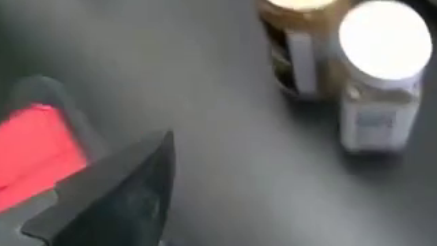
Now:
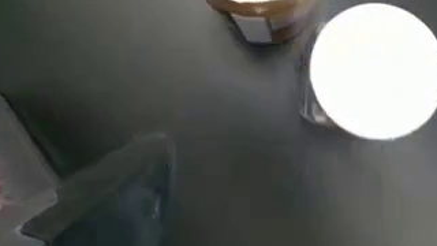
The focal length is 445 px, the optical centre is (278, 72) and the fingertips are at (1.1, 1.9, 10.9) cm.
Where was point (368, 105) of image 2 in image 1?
[380, 55]
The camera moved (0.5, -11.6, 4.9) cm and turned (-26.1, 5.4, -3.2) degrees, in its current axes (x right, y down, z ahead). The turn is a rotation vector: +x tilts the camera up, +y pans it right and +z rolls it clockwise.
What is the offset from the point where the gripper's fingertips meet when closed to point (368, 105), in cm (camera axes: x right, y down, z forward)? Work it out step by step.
Match in image 1: (380, 55)
Lens distortion: small
Without the rotation = (380, 55) rotated by (26.1, -5.4, 3.2) degrees = (353, -159)
Shift in y = -159 - 105 = -264 px
Pixels from centre = -159 - 72 = -231 px
Depth = (focal length * move down - pixels from centre * move ahead) / shift = (445 * (-11.6) - (-231) * 4.9) / (-264) = (-5162 - (-1131.9)) / (-264) = -4030.1 / (-264) = 15.3 cm
Right of the camera = (x - centre x) * depth / focal length = (368 - 278) * 15.3 / 445 = 3.1 cm
Down from the camera = (y - centre y) * depth / focal length = (105 - 72) * 15.3 / 445 = 1.1 cm
Offset = (right, down, depth) - fingertips = (3.1, 1.1, 15.3) - (1.1, 1.9, 10.9) = (2.0, -0.8, 4.4) cm
Would closing now pinch that exact spot? no
